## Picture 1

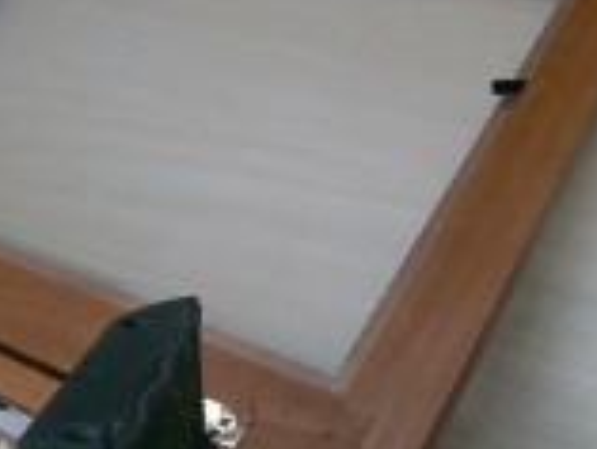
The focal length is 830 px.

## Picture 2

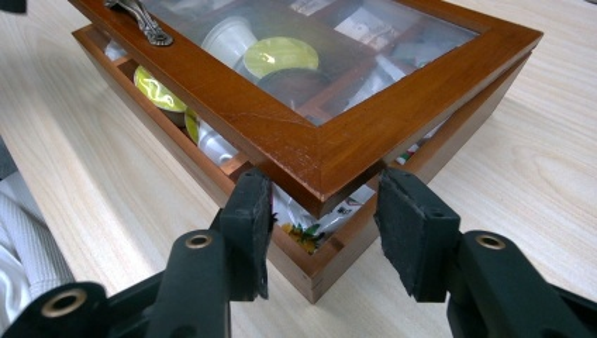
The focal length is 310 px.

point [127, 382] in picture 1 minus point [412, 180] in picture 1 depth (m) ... -0.149
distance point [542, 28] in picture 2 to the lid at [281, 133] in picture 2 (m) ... 0.325
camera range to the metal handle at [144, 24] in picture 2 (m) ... 0.169
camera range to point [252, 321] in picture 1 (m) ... 0.216
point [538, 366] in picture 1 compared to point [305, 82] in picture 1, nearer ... point [538, 366] in picture 1
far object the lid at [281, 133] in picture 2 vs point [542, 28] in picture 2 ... point [542, 28] in picture 2
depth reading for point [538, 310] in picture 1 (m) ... 0.197
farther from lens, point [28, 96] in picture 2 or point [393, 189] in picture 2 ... point [28, 96] in picture 2
